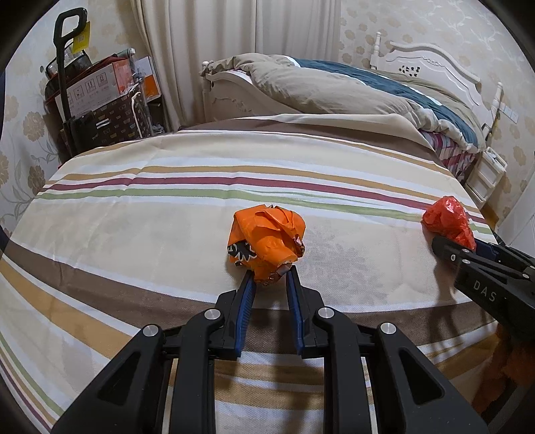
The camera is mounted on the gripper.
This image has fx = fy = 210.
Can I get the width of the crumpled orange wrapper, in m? 0.042 m
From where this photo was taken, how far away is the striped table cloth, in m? 0.177 m
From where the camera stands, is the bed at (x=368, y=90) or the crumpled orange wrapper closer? the crumpled orange wrapper
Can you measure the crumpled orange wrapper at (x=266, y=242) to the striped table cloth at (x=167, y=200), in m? 0.129 m
